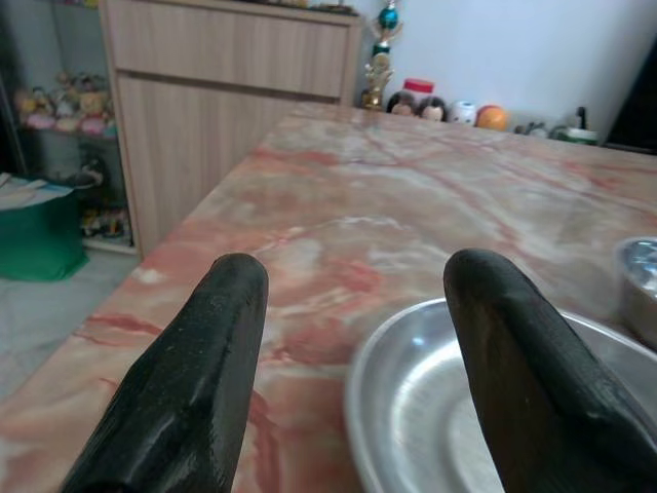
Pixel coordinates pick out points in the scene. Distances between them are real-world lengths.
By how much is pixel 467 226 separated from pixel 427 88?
0.969 metres

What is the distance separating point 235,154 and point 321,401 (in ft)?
3.014

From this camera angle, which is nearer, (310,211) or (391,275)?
(391,275)

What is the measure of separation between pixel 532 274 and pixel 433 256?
0.086 metres

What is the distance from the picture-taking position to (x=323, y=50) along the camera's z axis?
0.902 metres

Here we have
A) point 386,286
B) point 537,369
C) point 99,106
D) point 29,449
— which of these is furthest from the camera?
point 99,106

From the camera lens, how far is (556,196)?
0.542 metres

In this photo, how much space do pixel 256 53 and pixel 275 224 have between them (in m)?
0.682

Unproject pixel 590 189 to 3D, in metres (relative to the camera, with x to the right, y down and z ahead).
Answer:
(0.369, -0.078, 0.587)

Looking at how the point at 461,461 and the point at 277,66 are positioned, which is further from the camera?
the point at 277,66

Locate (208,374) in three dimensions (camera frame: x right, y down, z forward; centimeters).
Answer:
(-1.8, 1.9, 6.1)

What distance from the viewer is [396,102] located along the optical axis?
1.356m

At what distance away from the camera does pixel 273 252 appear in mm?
341

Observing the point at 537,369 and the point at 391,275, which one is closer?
the point at 537,369

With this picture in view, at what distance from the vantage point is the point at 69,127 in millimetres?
1326

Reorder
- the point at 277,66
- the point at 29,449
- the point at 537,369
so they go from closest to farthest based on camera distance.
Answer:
the point at 537,369
the point at 29,449
the point at 277,66

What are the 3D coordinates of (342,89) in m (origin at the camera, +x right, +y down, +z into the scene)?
(0.024, -0.351, 0.939)

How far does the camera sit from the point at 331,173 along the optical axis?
0.517 m

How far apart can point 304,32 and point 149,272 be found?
0.761 meters

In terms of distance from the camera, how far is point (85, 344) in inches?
9.21

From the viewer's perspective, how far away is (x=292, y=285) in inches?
11.99

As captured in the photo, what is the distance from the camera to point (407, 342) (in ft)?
0.770

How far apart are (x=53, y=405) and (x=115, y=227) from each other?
1.486 m
